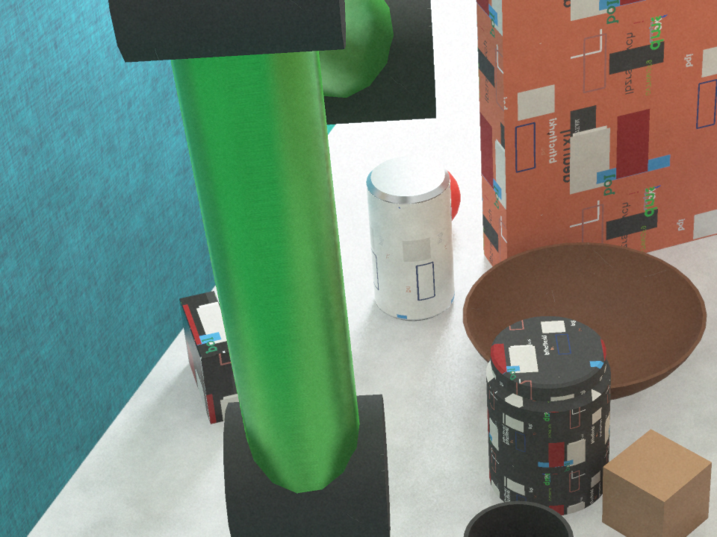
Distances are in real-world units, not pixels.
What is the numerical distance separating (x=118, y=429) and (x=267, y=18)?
0.727m

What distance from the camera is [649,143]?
1458 mm

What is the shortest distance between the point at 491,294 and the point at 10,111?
17.74 inches

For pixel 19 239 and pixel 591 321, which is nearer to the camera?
pixel 591 321

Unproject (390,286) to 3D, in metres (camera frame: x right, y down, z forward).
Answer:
(0.026, 0.014, 1.449)

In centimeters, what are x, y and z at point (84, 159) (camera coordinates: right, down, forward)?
(-25.6, -10.2, 169.0)

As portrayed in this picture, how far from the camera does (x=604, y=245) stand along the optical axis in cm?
145.4

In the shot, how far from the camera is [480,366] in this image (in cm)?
141.5

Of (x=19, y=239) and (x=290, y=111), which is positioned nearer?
(x=290, y=111)

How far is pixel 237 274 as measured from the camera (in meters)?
0.852

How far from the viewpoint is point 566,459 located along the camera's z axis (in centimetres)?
123.7

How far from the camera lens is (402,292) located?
1447 millimetres

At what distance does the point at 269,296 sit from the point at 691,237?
0.745m

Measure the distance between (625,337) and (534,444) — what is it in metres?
0.226

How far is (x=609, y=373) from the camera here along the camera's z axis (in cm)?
123.8

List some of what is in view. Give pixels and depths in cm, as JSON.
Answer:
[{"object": "block", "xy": [656, 489], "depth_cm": 121.5}, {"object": "bowl", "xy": [599, 296], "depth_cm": 145.3}]

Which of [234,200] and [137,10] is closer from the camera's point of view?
[137,10]

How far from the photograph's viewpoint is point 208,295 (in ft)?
4.607
